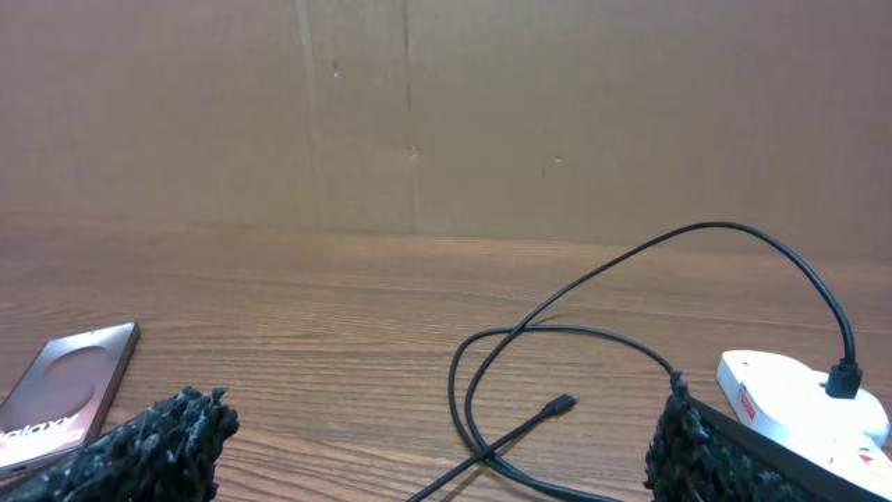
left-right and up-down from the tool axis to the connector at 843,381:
Right: 23.5 cm / down: 10.9 cm.
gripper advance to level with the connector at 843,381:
13.7 cm.
